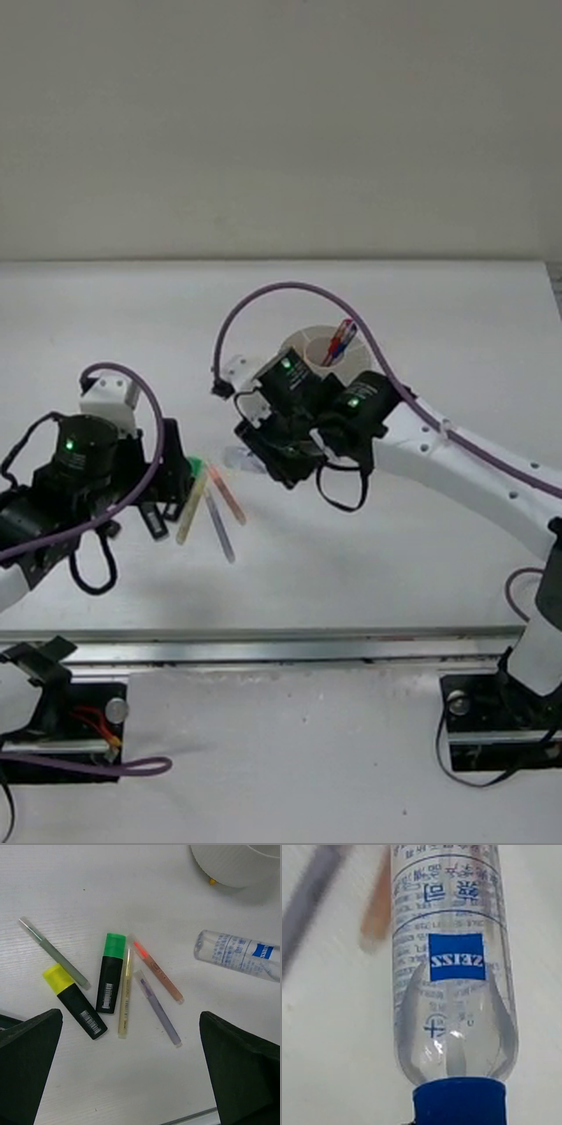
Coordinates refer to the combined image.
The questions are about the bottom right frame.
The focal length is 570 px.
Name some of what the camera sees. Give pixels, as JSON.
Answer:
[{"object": "clear tube", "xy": [453, 960]}]

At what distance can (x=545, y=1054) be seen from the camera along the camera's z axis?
28.8 centimetres

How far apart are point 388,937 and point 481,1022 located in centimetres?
15.7

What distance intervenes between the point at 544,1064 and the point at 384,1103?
85 millimetres

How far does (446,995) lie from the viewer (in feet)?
0.439

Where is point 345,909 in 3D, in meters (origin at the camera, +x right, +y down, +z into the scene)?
(-0.036, -0.035, 0.281)

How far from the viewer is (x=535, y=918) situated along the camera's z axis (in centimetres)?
27.8

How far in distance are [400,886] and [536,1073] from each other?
0.546ft

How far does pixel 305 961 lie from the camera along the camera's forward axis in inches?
11.24

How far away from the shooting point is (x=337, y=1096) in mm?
295

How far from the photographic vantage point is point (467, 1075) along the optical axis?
0.420 ft

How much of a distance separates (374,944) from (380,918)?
1.3 cm

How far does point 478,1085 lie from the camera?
12.7 centimetres

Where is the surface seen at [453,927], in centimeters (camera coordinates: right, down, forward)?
(0.8, -1.4, 14.0)

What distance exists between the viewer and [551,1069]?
28.9 cm
